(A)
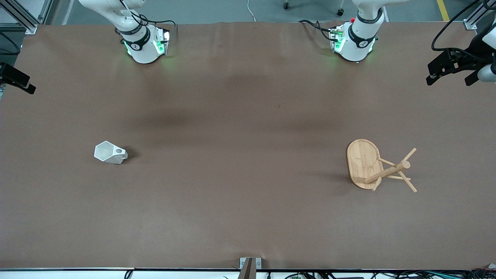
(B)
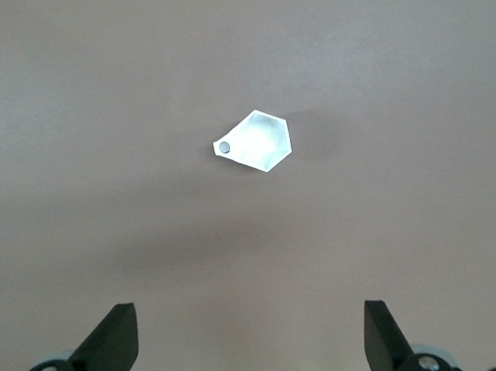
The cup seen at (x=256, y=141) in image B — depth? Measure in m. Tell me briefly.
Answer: I'd say 0.614 meters.
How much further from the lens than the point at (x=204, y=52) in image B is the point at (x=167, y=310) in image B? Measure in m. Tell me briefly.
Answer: Estimated 0.094 meters.
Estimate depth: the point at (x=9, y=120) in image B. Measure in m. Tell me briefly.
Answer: Close to 0.661 meters.
